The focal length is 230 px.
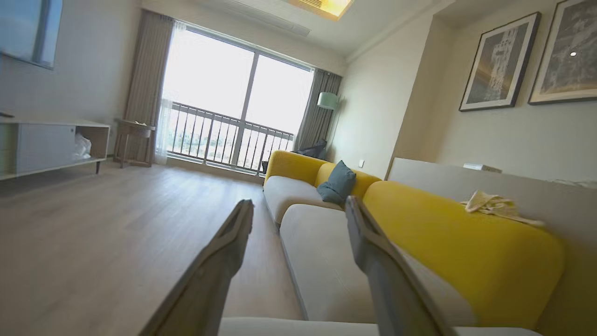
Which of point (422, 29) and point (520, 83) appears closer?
point (520, 83)

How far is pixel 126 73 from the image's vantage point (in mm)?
2816

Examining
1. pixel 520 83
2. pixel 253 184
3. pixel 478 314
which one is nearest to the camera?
pixel 478 314

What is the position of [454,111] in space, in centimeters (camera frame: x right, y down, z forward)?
(125.3, -44.8, 183.2)

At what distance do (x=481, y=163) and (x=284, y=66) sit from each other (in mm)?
3024

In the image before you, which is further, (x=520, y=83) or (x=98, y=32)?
(x=98, y=32)

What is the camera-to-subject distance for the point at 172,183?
2489 millimetres

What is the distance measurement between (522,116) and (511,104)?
0.368 feet

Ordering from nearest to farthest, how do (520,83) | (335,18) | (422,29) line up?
(520,83)
(422,29)
(335,18)

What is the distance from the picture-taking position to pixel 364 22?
2655 mm

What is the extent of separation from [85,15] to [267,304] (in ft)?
9.495

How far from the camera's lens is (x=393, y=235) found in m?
1.285

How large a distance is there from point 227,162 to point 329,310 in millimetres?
3095

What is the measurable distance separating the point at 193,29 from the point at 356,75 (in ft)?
7.952

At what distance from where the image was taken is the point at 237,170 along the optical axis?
3.493 metres

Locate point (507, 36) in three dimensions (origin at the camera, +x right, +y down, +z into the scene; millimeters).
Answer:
(1465, -916, 1552)

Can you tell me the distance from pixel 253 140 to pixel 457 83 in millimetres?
2685

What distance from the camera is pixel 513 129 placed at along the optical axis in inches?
54.71

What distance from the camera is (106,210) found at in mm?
1539

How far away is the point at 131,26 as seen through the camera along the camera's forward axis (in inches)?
108.17

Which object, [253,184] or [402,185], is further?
[253,184]

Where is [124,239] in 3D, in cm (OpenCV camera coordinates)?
(-97.1, 40.6, 127.4)

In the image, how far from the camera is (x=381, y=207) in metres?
1.477
